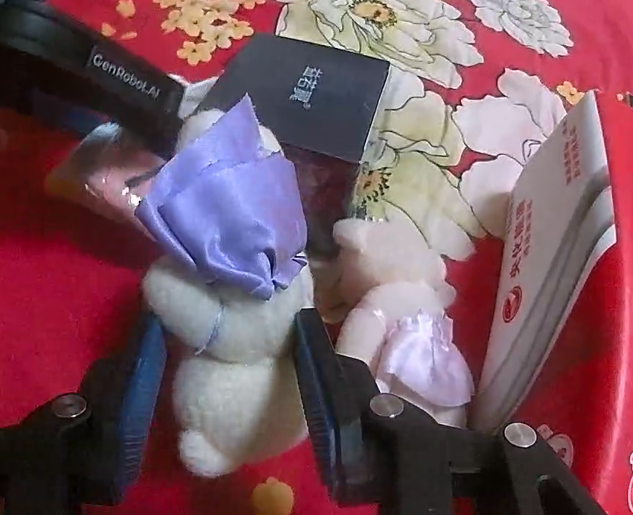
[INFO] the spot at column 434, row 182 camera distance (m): 0.236
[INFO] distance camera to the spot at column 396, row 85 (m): 0.266
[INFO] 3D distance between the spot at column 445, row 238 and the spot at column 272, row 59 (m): 0.122
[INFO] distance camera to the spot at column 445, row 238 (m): 0.221
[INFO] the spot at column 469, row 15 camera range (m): 0.318
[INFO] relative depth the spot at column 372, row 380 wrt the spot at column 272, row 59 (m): -0.102
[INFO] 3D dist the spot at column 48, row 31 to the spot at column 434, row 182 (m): 0.197
